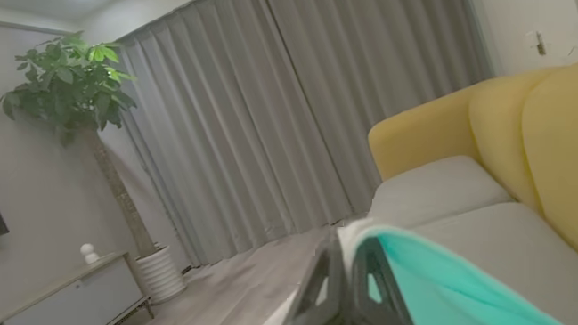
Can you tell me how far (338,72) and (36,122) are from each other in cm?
217.5

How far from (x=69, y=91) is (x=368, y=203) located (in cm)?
227.4

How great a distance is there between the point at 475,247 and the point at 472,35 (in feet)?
8.724

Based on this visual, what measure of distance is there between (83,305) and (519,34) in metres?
2.728

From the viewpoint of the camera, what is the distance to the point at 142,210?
3764 millimetres

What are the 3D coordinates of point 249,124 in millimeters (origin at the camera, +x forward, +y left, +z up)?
(3769, 312, 310)

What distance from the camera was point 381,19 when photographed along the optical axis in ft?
11.088

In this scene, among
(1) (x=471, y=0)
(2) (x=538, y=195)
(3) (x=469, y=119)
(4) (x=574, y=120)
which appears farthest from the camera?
(1) (x=471, y=0)

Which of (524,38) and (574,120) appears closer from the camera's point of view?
(574,120)

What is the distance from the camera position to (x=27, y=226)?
112.54 inches

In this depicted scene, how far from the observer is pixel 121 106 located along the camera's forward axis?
3262mm

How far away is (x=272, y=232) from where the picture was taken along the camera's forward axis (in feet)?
12.581

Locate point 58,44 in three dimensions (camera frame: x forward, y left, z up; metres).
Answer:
(3.221, 1.525, 0.779)

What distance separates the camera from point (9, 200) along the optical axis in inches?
111.41

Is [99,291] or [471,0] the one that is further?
[471,0]

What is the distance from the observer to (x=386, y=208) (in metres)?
1.812

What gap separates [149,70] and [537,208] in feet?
11.193

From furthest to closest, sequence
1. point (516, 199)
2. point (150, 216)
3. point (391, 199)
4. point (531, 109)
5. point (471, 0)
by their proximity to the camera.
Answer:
point (150, 216)
point (471, 0)
point (391, 199)
point (516, 199)
point (531, 109)

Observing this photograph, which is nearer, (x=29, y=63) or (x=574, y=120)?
(x=574, y=120)

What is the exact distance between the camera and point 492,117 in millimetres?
1639

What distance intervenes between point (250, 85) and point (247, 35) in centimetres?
38.9

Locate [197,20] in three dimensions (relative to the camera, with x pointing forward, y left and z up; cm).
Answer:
(377.4, 71.6, 112.2)

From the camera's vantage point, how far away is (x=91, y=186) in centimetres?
347.7
